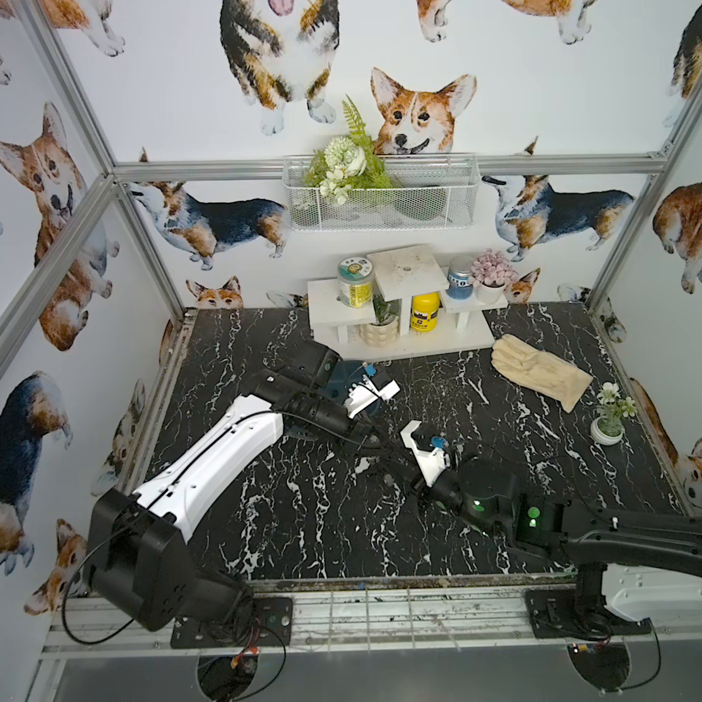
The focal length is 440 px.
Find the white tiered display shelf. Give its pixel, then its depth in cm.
(408, 312), 109.8 cm
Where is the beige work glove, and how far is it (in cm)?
(553, 377), 108.4 cm
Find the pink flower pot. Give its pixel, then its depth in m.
(490, 275), 0.946 m
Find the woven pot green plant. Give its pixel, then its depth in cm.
(383, 332), 108.1 cm
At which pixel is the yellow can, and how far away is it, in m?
(426, 307), 1.095 m
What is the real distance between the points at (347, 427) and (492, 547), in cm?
40.8
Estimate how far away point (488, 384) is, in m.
1.078
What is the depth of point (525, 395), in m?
1.051
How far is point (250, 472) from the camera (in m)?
0.935
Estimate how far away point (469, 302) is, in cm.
103.4
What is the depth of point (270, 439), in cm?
54.9
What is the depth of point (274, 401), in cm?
55.7
